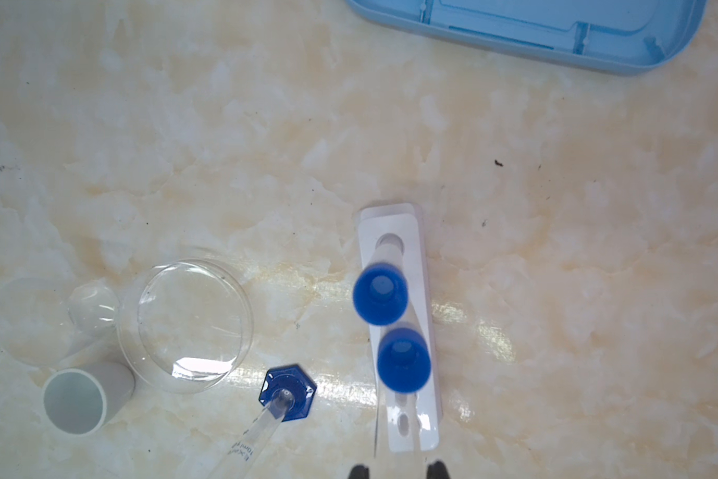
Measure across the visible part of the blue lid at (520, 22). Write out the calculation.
Actual size ≈ 20.5 cm
Edges: (382, 22), (700, 22)
Size in the image = 700 - 382 = 318 px
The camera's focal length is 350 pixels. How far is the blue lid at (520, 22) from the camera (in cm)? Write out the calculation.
Depth = focal length × actual size / size in the image = 350 × 20.5 / 318 = 22.6 cm
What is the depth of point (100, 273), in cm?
26.2
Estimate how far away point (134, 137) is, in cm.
25.1
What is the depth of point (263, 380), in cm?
26.9
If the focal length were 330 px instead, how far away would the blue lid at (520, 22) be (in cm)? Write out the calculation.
Depth = focal length × actual size / size in the image = 330 × 20.5 / 318 = 21.3 cm
